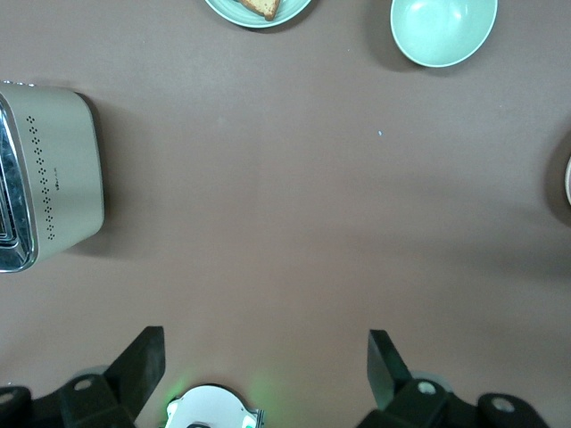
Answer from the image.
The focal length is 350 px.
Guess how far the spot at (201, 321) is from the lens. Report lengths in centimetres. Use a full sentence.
The distance between the lens and the spot at (201, 321) is 66.6 cm.
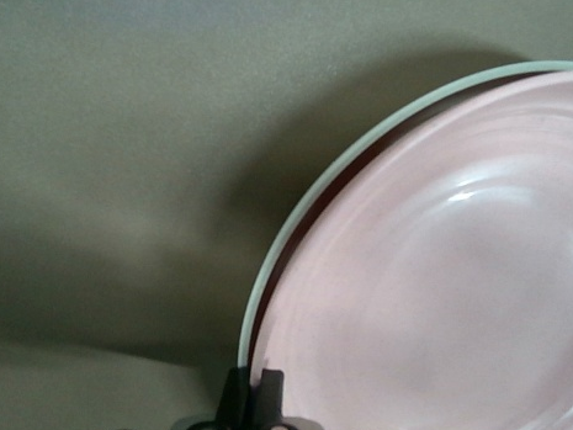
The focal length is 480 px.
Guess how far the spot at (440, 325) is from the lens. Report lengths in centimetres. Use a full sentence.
The distance between the lens and the spot at (440, 325) is 18.8 cm.
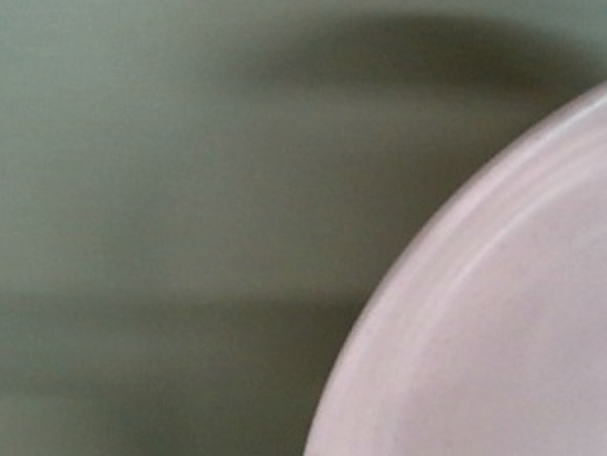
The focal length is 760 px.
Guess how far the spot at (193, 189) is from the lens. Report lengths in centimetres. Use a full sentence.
The distance between the lens and the spot at (193, 189) is 22.8 cm.
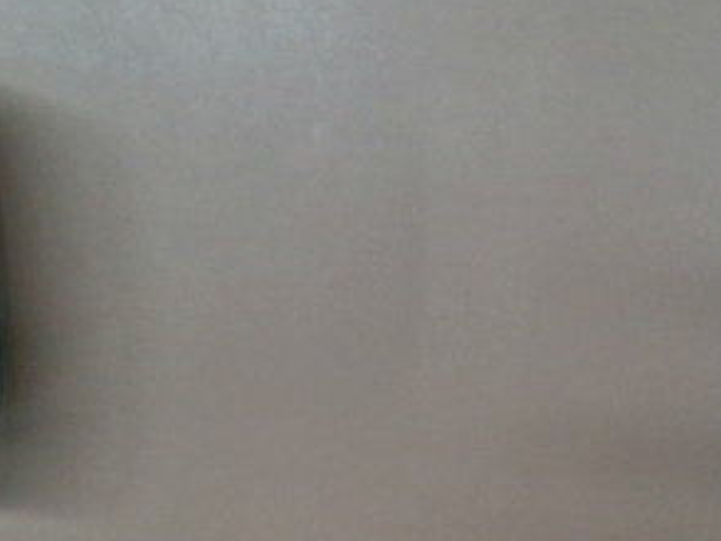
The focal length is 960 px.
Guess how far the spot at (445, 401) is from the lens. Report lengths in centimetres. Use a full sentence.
The distance between the lens and the spot at (445, 401) is 60.2 cm.
